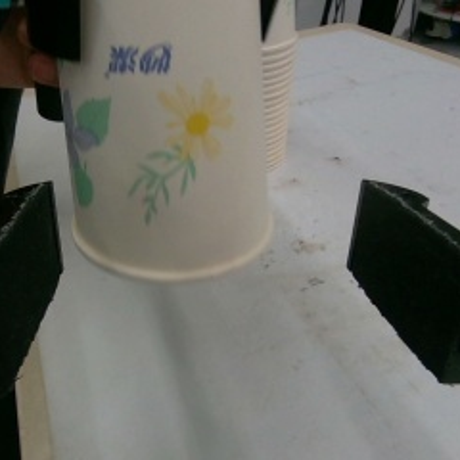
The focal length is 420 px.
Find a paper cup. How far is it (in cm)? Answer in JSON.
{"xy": [161, 98], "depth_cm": 9.8}
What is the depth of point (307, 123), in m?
0.404
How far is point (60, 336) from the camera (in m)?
0.235
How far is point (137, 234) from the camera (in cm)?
11.3
